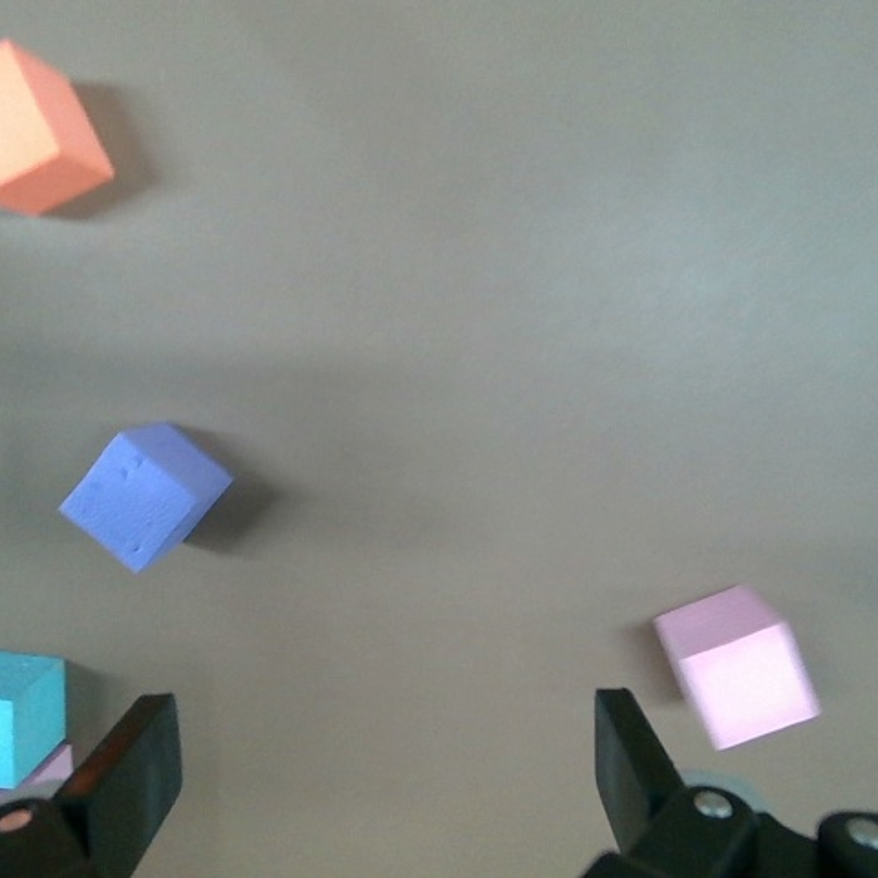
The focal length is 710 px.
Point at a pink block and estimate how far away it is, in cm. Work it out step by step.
Location: (730, 648)
Edge pixels: (711, 597), (764, 733)
Size in the image = √((764 - 711)² + (733 - 597)²) = 146 px
Physical size ≈ 8.2 cm
Depth = focal length · physical size / size in the image = 710 · 8.2 / 146 = 39.9 cm
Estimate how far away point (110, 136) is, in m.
0.432
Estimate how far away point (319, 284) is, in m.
0.439
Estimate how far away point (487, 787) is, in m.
0.487
